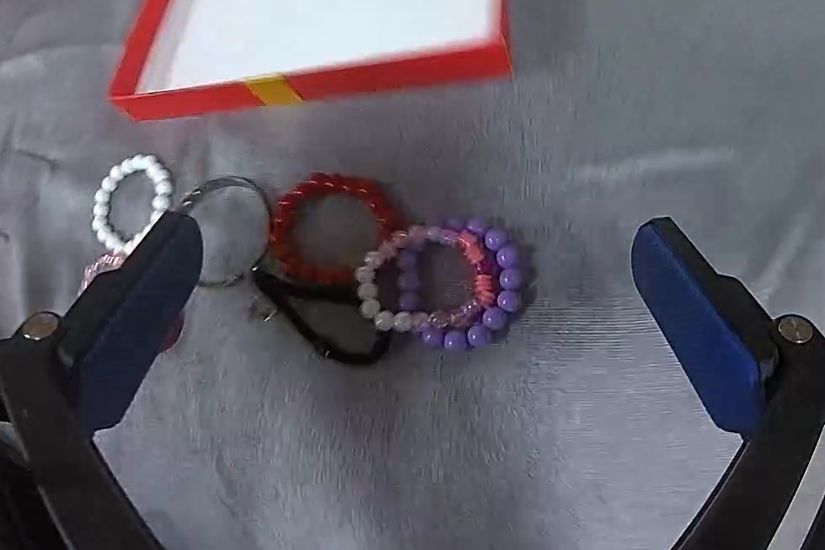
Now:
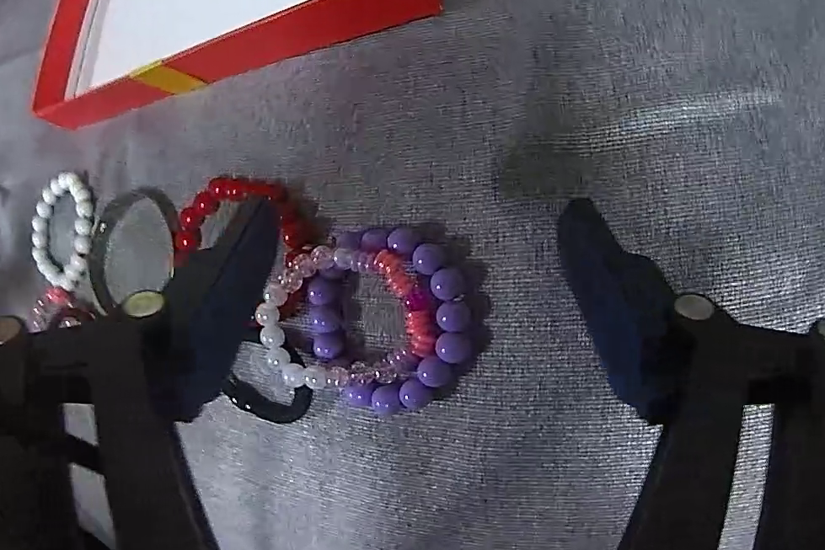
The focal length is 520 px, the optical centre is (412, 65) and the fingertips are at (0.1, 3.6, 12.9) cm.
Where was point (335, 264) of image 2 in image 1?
[428, 238]
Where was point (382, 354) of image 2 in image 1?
[455, 305]
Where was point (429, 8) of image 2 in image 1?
[503, 70]
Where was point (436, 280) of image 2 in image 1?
[500, 253]
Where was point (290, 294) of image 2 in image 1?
[385, 260]
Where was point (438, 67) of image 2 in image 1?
[505, 114]
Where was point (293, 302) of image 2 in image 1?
[385, 266]
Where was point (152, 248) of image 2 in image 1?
[240, 227]
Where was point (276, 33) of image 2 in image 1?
[373, 71]
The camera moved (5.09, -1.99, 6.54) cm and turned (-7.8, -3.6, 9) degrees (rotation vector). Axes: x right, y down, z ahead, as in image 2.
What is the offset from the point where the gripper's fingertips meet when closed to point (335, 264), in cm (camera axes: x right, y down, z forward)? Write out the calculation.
In image 1: (428, 238)
Lens distortion: small
Corrected for the turn = (428, 238) rotated by (7.8, 3.6, -9) degrees = (480, 156)
Shift in x = 480 - 335 = 145 px
Pixels from centre = 480 - 412 = 68 px
Depth = (focal length · move right - pixels from centre · move ahead) / shift = (520 · 5.09 - 68 · 6.54) / 145 = (2646.8 - 444.72) / 145 = 2202.08 / 145 = 15.2 cm
Right of the camera ≈ -2.4 cm
Down from the camera ≈ 6.2 cm
Offset = (right, down, depth) - fingertips = (-2.4, 6.2, 15.2) - (0.1, 3.6, 12.9) = (-2.5, 2.6, 2.3) cm
If I closed now, would that point be between the fingertips? no
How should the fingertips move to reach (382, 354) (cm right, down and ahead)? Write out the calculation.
In image 1: (455, 305)
Lens distortion: significant, but it mostly cancels in the depth
Corrected for the turn = (455, 305) rotated by (7.8, 3.6, -9) degrees = (515, 214)
Shift in y = 214 - 354 = -140 px
Pixels from centre = 214 - 65 = 149 px
Depth = (focal length · move down - pixels from centre · move ahead) / shift = (520 · (-1.99) - 149 · 6.54) / (-140) = (-1034.8 - 974.46) / (-140) = -2009.26 / (-140) = 14.4 cm
Right of the camera ≈ -1.0 cm
Down from the camera ≈ 9.0 cm
Offset = (right, down, depth) - fingertips = (-1.0, 9.0, 14.4) - (0.1, 3.6, 12.9) = (-1.1, 5.4, 1.5) cm
If I closed now, would that point be between the fingertips? no
